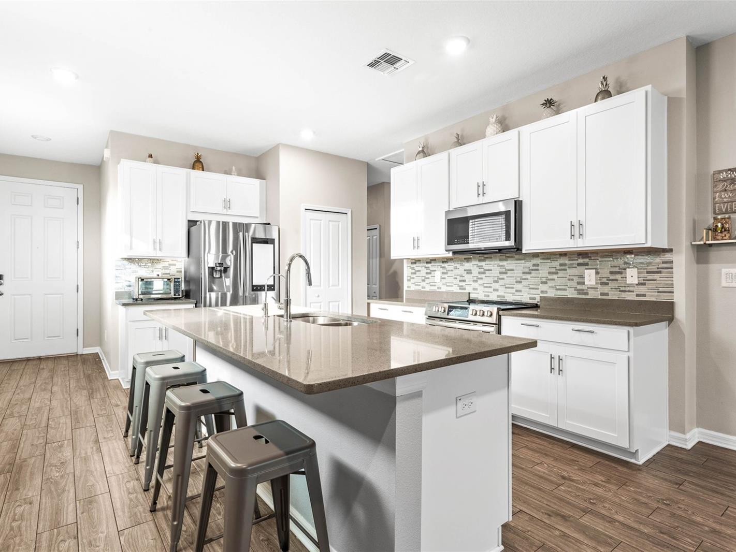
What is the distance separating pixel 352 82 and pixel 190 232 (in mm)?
2530

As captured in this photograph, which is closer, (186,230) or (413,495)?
(413,495)

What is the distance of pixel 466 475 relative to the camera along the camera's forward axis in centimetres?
160

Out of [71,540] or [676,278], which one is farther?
[676,278]

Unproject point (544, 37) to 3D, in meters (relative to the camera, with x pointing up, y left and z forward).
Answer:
(1.57, -1.16, 2.81)

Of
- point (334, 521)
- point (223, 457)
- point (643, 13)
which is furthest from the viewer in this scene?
point (643, 13)

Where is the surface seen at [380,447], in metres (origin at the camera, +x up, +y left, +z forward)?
(-0.57, -0.04, 1.40)

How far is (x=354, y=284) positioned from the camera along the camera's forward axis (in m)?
5.72

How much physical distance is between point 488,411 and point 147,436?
170 cm

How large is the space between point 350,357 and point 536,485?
5.19 feet

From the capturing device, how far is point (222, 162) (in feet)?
17.3

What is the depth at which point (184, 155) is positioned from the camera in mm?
4952

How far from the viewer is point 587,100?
335 cm

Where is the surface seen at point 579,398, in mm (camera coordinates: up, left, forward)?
(-801, -1377, 2799)

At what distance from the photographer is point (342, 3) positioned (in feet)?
8.00

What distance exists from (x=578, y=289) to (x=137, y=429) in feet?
10.9

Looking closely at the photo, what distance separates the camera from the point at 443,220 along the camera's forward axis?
4.16m

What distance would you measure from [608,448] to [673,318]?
3.18 feet

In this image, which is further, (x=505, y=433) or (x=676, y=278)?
(x=676, y=278)

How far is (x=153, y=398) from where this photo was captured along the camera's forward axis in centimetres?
215

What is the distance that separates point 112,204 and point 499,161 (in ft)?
13.2

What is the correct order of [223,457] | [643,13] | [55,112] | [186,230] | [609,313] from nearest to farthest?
[223,457]
[643,13]
[609,313]
[55,112]
[186,230]

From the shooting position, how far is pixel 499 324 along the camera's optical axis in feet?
10.5
